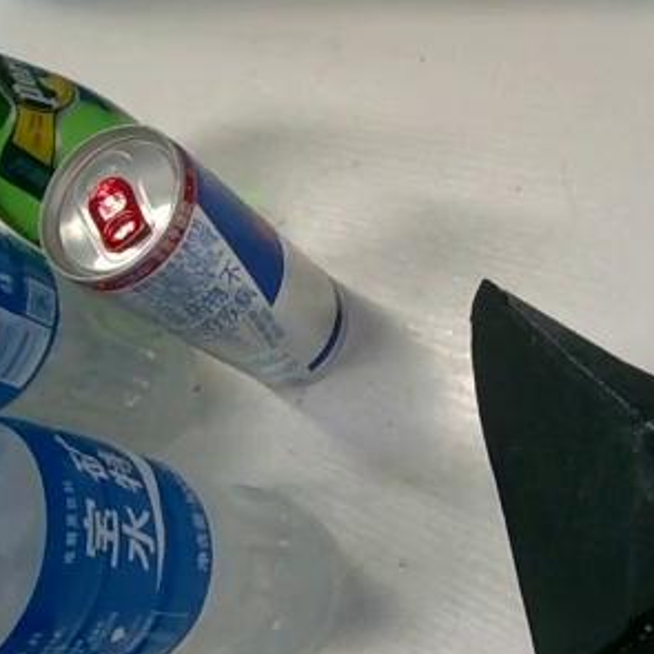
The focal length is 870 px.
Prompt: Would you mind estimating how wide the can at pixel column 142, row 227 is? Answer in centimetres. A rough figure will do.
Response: ~5 cm

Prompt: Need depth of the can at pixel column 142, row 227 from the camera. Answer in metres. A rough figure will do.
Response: ~0.25 m

